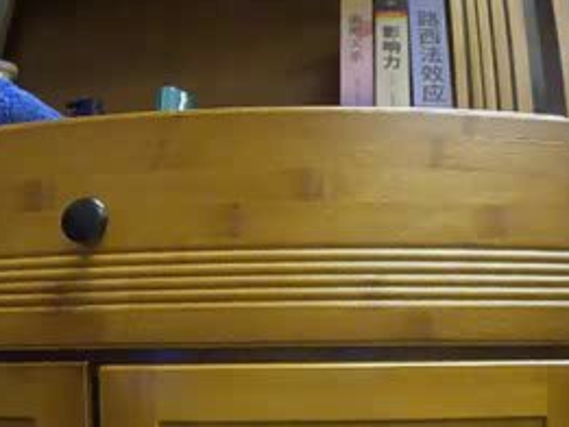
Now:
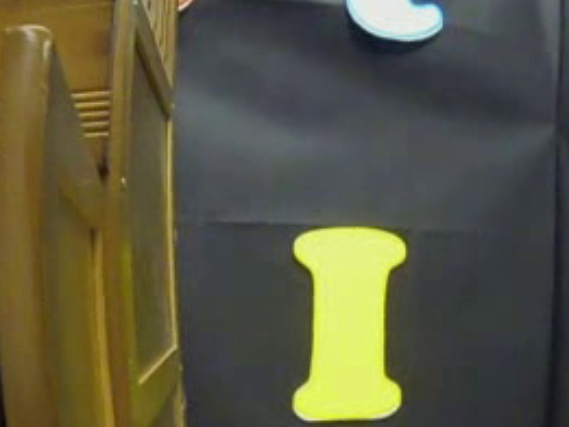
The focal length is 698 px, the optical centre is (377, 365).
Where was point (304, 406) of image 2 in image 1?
out of view
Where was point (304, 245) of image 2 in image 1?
hidden
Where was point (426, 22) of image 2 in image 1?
out of view
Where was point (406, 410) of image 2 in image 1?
out of view
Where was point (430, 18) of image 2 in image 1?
out of view
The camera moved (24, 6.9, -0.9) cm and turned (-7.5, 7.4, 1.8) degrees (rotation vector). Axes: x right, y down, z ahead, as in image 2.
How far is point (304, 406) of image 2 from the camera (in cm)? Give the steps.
Same point in image 1: out of view, so can't triangulate
Depth by eye ≈ 102.7 cm
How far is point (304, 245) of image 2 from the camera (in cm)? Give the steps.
Same point in image 1: hidden, so can't triangulate
Depth by eye ≈ 99.6 cm
